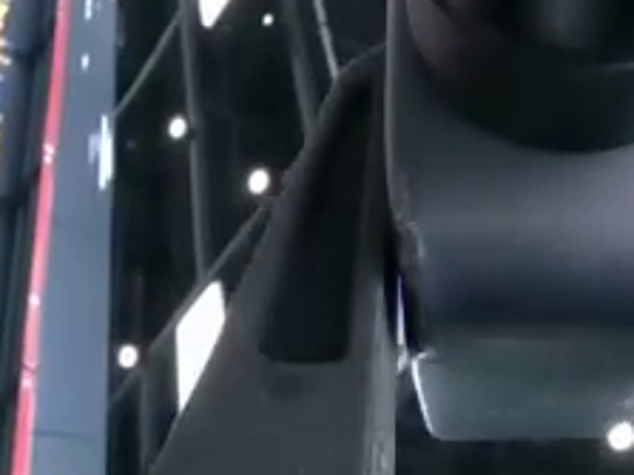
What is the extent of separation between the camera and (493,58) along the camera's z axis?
0.223ft

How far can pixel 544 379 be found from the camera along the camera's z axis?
0.341 ft

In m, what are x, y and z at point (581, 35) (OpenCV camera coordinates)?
(0.018, -0.014, 0.062)

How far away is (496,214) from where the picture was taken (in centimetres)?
8.1

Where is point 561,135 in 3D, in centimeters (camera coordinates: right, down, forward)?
(2.1, -0.9, 7.7)

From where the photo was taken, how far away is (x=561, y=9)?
0.198 feet

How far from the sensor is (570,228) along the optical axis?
81mm

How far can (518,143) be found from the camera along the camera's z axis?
8.1 cm

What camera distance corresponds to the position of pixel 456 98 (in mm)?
79

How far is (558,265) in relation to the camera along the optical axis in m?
0.082

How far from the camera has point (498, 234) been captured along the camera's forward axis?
0.082m

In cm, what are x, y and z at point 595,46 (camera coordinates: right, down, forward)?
(1.9, -1.3, 6.2)
